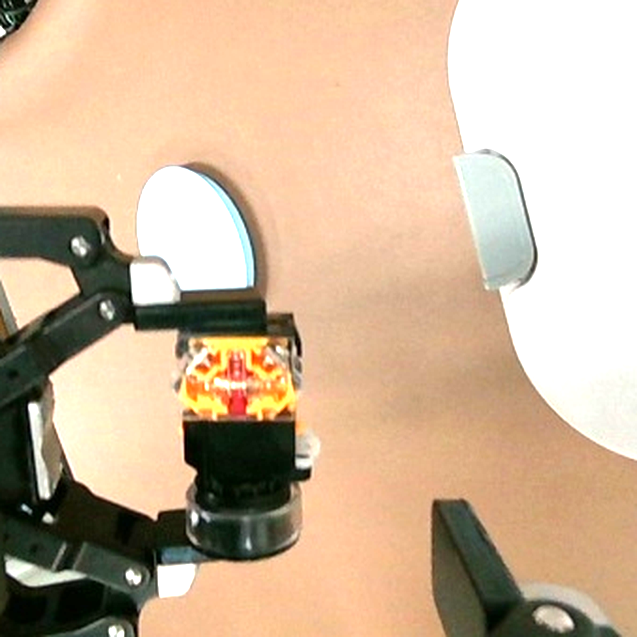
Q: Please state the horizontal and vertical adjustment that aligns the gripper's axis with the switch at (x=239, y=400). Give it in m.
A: right 0.004 / up 0.013
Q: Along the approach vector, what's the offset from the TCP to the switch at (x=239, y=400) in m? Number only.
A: 0.040
